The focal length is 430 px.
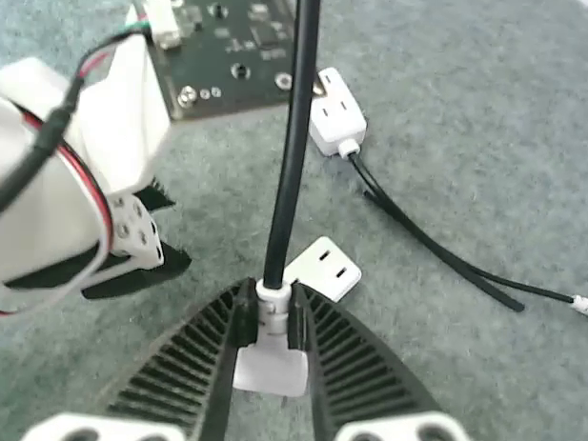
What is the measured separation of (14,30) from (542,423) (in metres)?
0.39

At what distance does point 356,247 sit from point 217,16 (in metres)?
0.16

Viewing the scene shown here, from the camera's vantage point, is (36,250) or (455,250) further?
(455,250)

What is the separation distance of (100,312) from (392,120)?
0.20 metres

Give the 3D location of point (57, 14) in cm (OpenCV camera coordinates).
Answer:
(-15.5, -13.6, 28.6)

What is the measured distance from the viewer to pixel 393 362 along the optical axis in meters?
0.09

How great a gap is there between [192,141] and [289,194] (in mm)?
166

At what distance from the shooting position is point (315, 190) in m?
0.25

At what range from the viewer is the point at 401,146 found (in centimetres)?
27.1

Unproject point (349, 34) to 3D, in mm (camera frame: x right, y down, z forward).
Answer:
(39, -131, 302)

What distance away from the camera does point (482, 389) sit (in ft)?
0.72

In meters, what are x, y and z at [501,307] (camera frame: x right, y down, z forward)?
(0.115, 0.048, 0.237)

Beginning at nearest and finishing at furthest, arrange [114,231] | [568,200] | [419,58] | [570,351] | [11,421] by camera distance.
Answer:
[114,231] < [11,421] < [570,351] < [568,200] < [419,58]

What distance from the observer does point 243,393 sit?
0.21 m

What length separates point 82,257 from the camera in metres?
0.12

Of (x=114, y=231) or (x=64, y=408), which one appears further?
(x=64, y=408)

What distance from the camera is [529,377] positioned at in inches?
8.79

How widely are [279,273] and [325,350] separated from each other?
28 millimetres

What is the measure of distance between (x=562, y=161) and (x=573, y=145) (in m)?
0.02

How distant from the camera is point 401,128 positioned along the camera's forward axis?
276 mm

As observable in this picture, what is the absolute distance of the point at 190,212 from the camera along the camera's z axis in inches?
9.51

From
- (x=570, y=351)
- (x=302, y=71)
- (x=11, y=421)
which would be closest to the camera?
(x=302, y=71)
